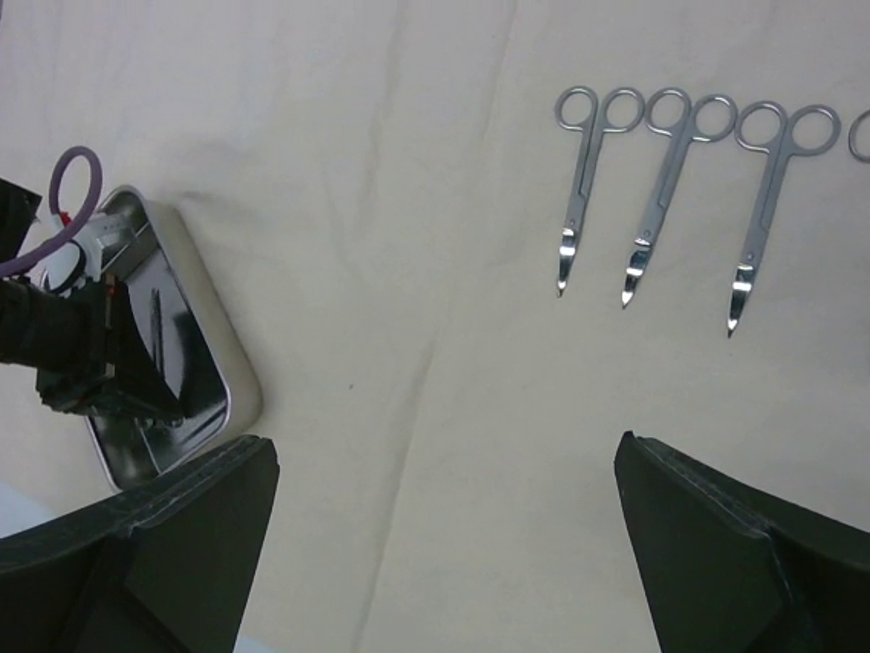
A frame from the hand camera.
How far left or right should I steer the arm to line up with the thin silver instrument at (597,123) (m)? right 0.099 metres
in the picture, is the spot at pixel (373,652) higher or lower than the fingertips lower
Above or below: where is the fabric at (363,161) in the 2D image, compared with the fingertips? above
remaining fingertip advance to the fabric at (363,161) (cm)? 33.0 centimetres
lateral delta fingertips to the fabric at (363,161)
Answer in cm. left 6.0 centimetres
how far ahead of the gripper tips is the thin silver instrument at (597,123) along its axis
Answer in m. 0.283 metres
